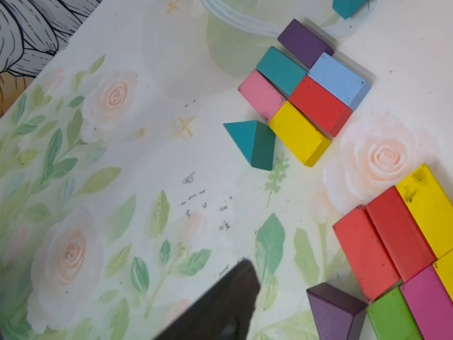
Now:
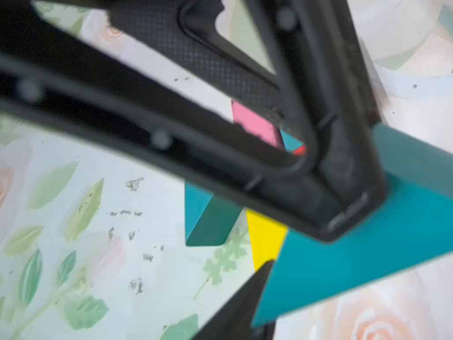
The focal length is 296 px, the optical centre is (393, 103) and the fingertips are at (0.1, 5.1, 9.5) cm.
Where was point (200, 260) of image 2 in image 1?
[260, 186]
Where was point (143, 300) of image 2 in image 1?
[232, 230]
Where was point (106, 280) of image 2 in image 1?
[200, 238]
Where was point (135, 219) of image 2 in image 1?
[202, 195]
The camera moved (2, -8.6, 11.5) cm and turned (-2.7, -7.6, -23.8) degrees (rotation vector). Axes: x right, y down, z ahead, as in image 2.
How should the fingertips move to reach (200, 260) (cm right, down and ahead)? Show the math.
Same point in image 1: (260, 186)
Lens distortion: small
Corrected for the turn = (260, 186) rotated by (2.7, 7.6, 23.8) degrees = (287, 118)
Shift in y = 118 − 260 = -142 px
Pixels from centre = 118 − 103 = 15 px
Depth = (focal length × move down − pixels from centre × move ahead) / shift = (296 × (-8.6) − 15 × 11.5) / (-142) = (-2545.6 − 172.5) / (-142) = -2718.1 / (-142) = 19.1 cm
Right of the camera ≈ -12.5 cm
Down from the camera ≈ 9.5 cm
From the fingertips = (right, down, depth) − fingertips = (-12.5, 9.5, 19.1) − (0.1, 5.1, 9.5) = (-12.6, 4.4, 9.6) cm
Between the fingers? no
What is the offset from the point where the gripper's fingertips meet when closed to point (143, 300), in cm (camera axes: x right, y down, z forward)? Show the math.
Same point in image 1: (232, 230)
Lens distortion: small
Corrected for the turn = (232, 230) rotated by (2.7, 7.6, 23.8) degrees = (250, 145)
Shift in y = 145 − 300 = -155 px
Pixels from centre = 145 − 103 = 42 px
Depth = (focal length × move down − pixels from centre × move ahead) / shift = (296 × (-8.6) − 42 × 11.5) / (-155) = (-2545.6 − 483) / (-155) = -3028.6 / (-155) = 19.5 cm
Right of the camera ≈ -16.6 cm
Down from the camera ≈ 12.1 cm
From the fingertips = (right, down, depth) − fingertips = (-16.6, 12.1, 19.5) − (0.1, 5.1, 9.5) = (-16.7, 7.0, 10.0) cm
Between the fingers? no
